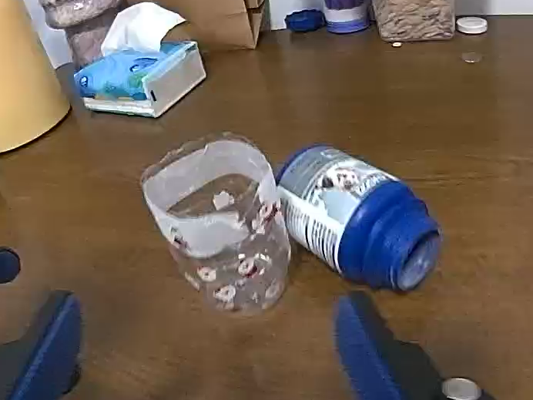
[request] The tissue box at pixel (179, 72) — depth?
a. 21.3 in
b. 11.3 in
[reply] a
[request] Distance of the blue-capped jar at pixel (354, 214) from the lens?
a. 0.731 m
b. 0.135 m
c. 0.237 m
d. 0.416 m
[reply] c
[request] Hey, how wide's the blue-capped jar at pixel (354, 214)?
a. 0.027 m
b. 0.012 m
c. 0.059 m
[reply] c
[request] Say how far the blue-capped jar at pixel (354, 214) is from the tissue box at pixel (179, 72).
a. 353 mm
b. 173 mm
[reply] a
